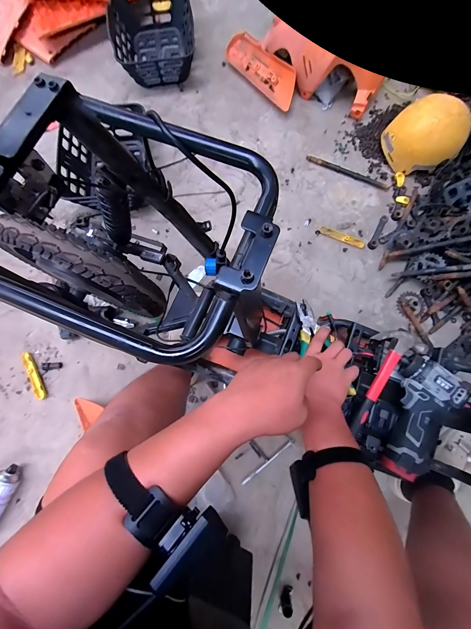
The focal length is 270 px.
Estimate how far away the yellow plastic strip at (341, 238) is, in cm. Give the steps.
Edge pixels: (319, 229), (364, 246)
True size ≈ 16.1 cm
Size in the image = √((364 − 319)² + (246 − 229)²) = 48 px
Distance = focal length × true size ÷ size in the image = 270 × 16.1 ÷ 48 = 90.6 cm
